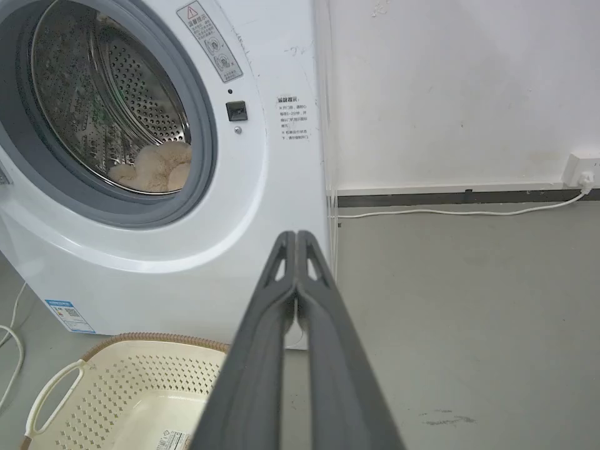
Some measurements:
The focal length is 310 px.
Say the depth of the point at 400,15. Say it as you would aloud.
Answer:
Twenty-seven inches.
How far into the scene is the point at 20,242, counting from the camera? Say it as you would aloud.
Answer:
Twenty inches.
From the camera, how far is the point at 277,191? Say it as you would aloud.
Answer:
Fifteen inches.
